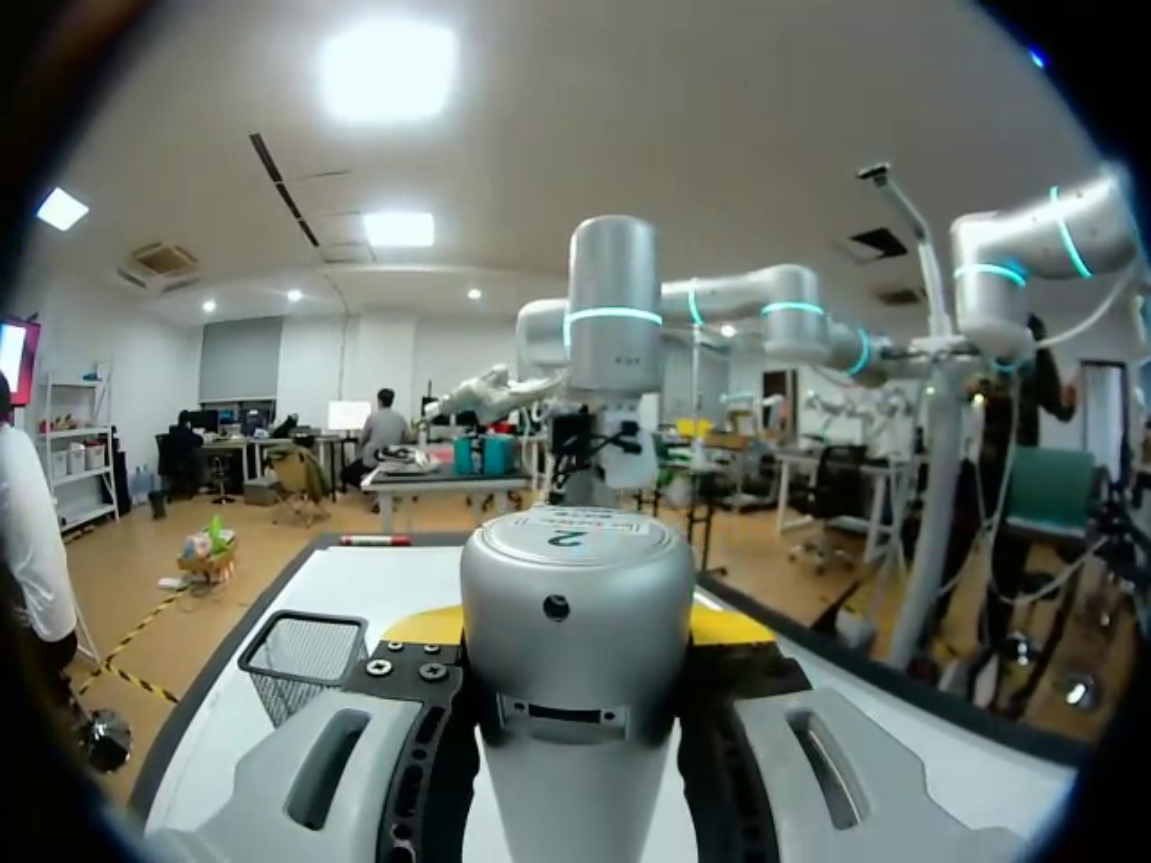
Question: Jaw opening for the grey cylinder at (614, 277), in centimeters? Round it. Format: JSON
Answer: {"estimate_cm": 9}

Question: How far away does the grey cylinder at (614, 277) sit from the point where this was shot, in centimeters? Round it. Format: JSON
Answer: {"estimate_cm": 34}

